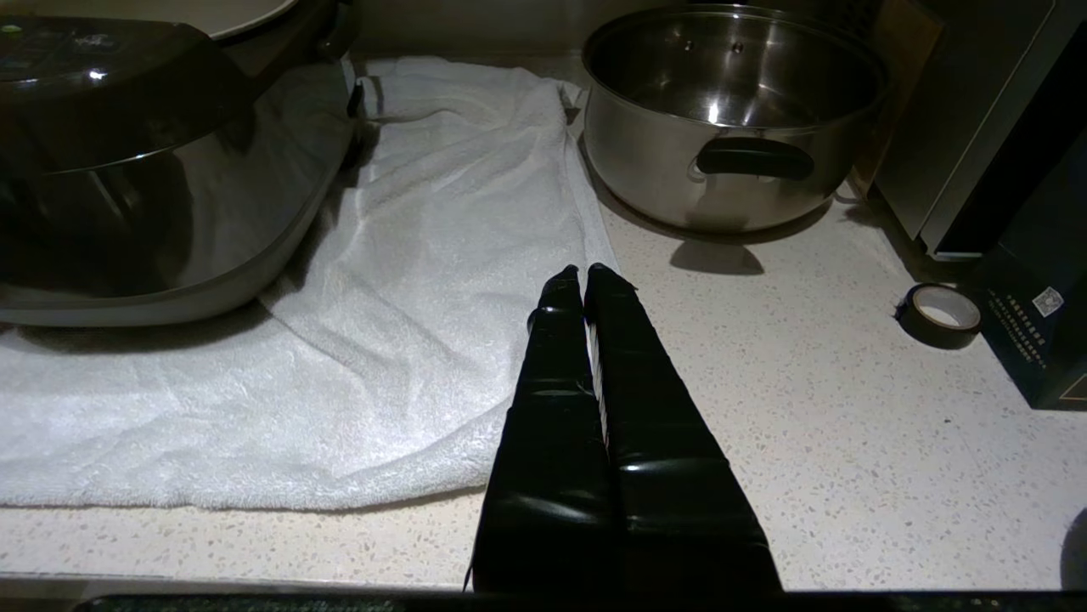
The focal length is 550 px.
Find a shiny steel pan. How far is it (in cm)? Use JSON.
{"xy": [732, 110], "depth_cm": 55.3}
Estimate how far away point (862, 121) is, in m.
0.395
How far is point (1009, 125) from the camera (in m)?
0.339
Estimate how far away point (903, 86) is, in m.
0.441
